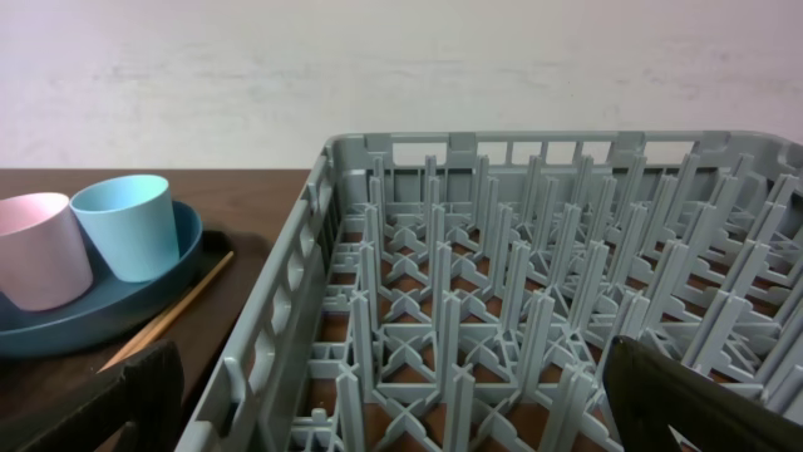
whats the distance to the plate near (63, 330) from the gripper fingers
No need to be exact.
=> Something like 12 inches.
How far must I push the gripper forward so the fingertips line up with the chopstick? No need to be exact.
=> 8 inches forward.
The chopstick, relative to the gripper: left side or right side?
=> My answer: left.
